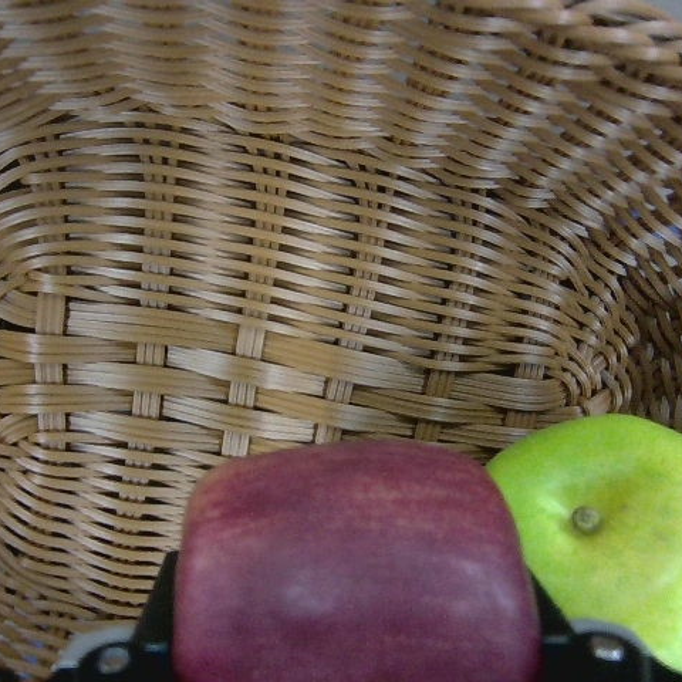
Give me the range from the camera to the red apple. Give it in m. -> Close to 0.13 m.
in the cam frame, jaws up or down toward the red apple -> Move the hand up.
